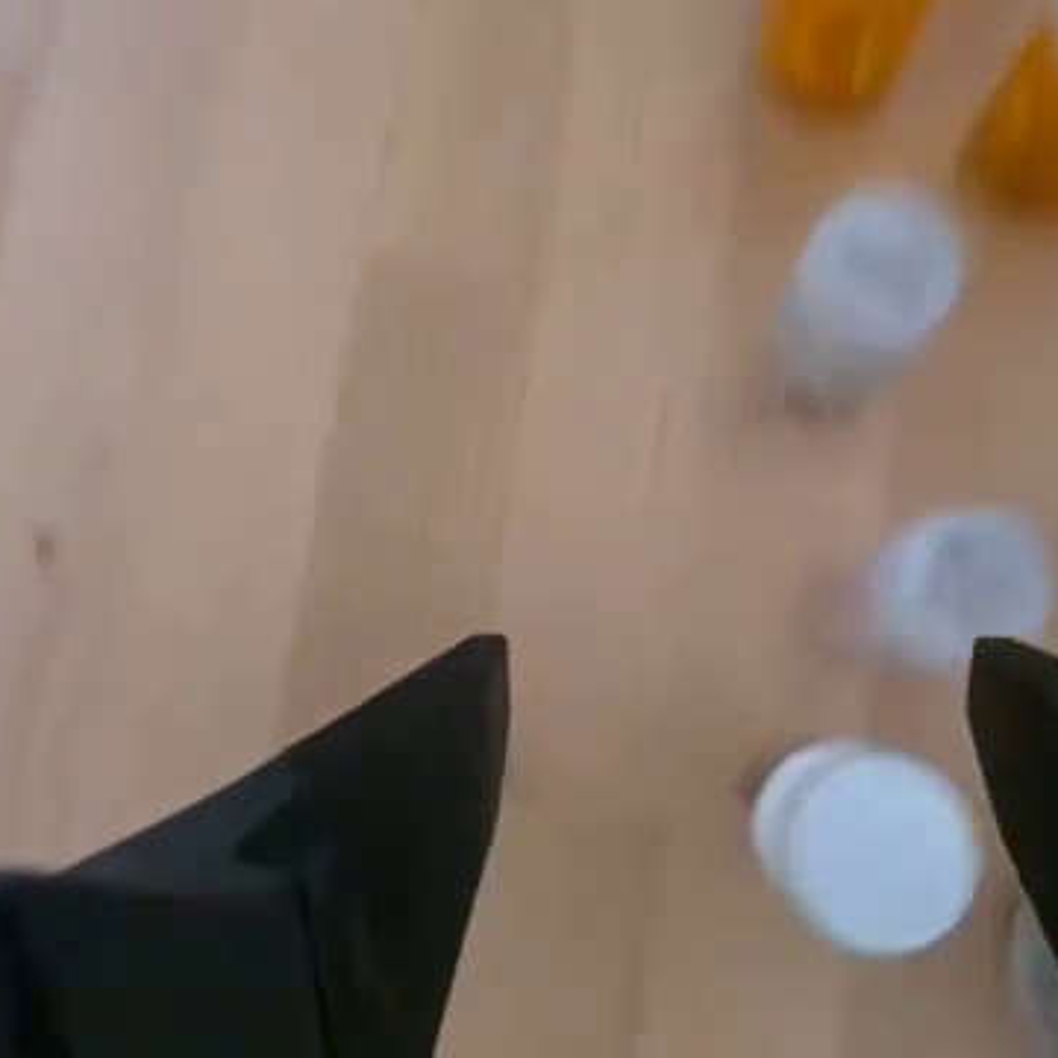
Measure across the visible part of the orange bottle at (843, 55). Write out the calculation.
Actual span ≈ 3.8 cm
Opposite edges: (762, 55), (906, 55)
Span in pixels = 906 - 762 = 144 px
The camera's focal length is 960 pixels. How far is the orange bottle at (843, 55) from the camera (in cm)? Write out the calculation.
Distance = focal length · actual span / span in pixels = 960 · 3.8 / 144 = 25.3 cm
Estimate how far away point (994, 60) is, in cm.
26.6
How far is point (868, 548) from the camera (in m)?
0.24
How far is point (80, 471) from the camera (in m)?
0.23
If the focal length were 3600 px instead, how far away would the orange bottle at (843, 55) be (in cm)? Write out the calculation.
Distance = focal length · actual span / span in pixels = 3600 · 3.8 / 144 = 95.0 cm
